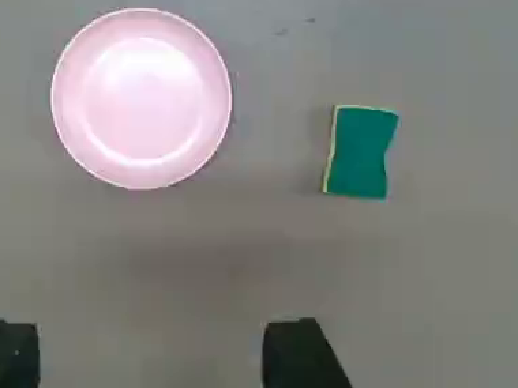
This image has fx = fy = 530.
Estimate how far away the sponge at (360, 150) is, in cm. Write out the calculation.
Real span ≈ 10.3 cm
Edge pixels: (354, 197), (366, 106)
Span in pixels = √((366 − 354)² + (197 − 106)²) = 92 px
Distance from the camera = focal length × real span / span in pixels = 530 × 10.3 / 92 = 59.3 cm
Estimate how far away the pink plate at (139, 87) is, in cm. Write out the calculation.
Real span ≈ 19.7 cm
Edge pixels: (141, 8), (141, 188)
Span in pixels = 188 − 8 = 180 px
Distance from the camera = focal length × real span / span in pixels = 530 × 19.7 / 180 = 58.0 cm
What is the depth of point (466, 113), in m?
0.60
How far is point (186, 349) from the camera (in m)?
0.65
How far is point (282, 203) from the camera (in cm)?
62.1
